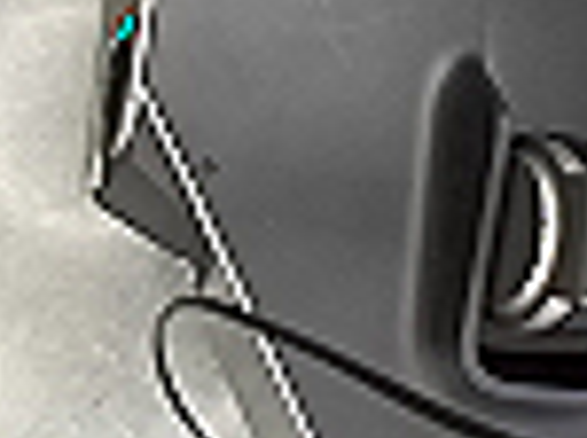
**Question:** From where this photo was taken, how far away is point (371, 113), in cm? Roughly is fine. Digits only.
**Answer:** 46

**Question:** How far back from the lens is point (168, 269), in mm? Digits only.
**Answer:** 774

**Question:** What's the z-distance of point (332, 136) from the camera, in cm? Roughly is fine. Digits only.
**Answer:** 46

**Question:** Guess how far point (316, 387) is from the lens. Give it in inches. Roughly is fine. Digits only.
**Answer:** 18

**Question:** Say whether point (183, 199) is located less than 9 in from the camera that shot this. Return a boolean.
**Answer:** false

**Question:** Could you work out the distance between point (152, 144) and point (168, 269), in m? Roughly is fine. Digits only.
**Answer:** 0.35

